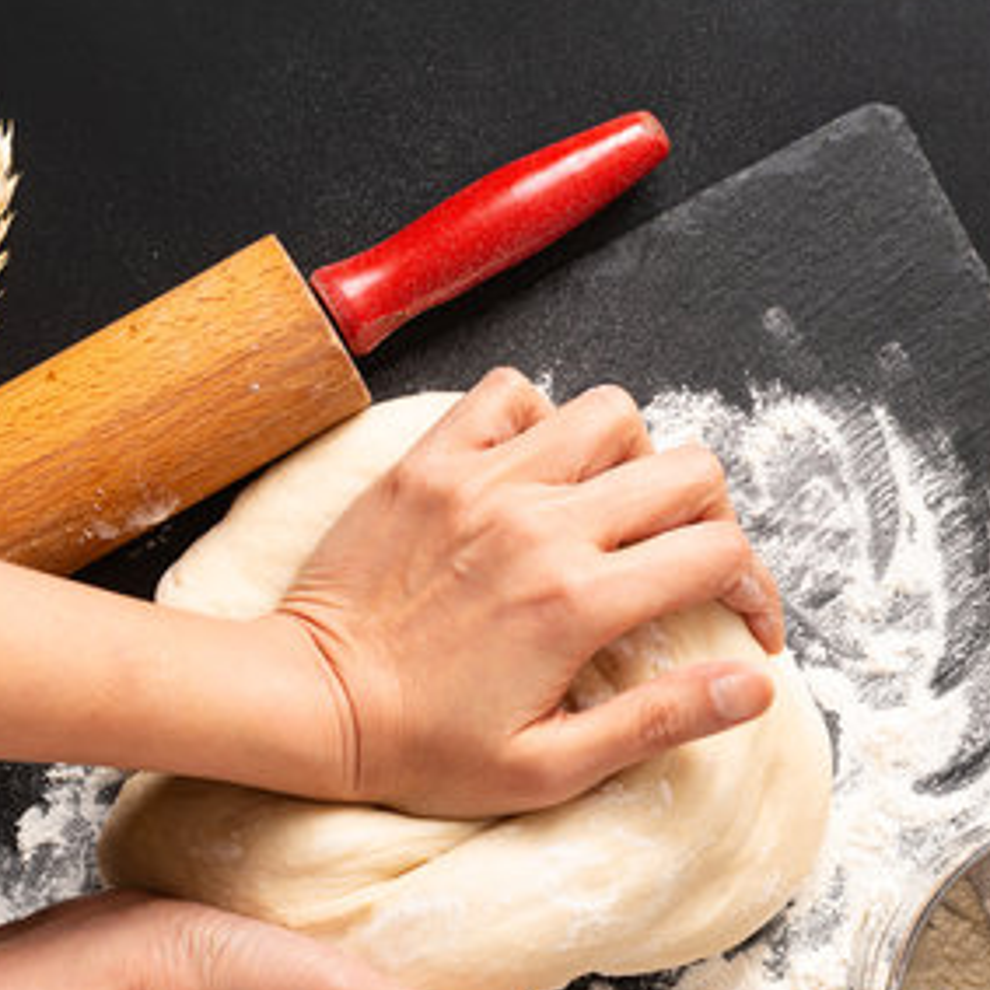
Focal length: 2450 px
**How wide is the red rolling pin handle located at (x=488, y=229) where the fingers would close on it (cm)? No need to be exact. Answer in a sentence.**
I'd put it at 2 cm.

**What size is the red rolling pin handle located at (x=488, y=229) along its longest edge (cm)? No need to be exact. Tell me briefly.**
10 cm or so.

